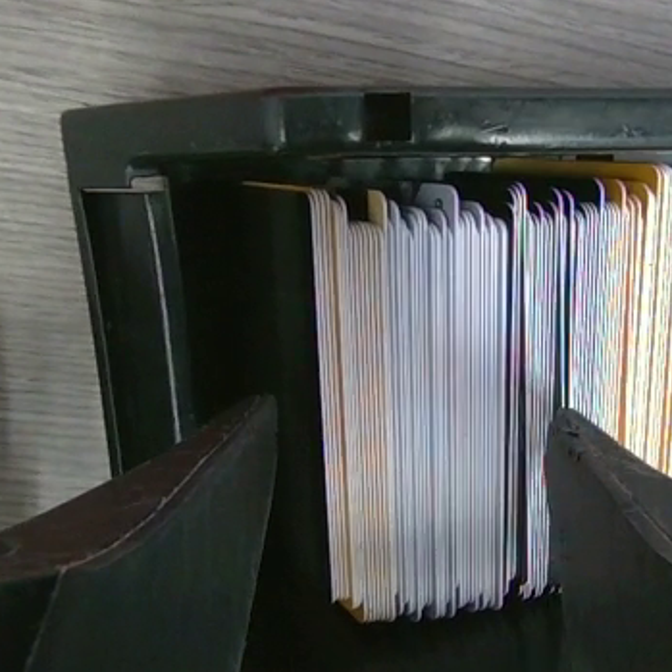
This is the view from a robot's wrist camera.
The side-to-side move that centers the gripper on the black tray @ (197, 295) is 0.04 meters to the left.
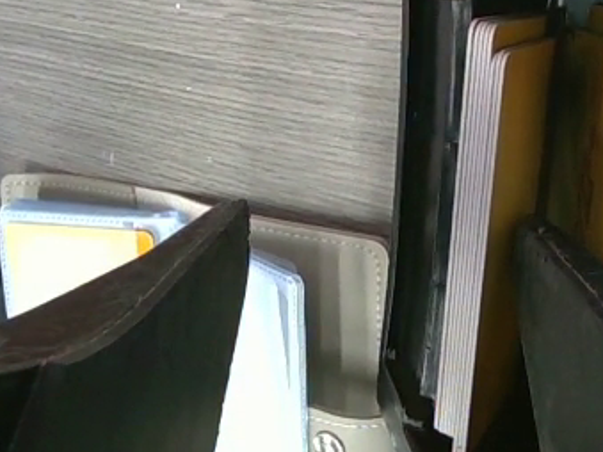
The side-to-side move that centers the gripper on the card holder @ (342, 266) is 0.01 meters to the left.
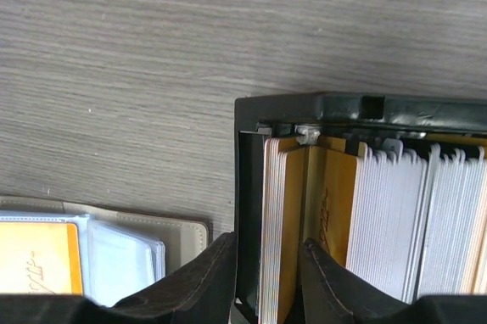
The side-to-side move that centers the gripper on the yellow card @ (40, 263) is 0.14 meters to the left.
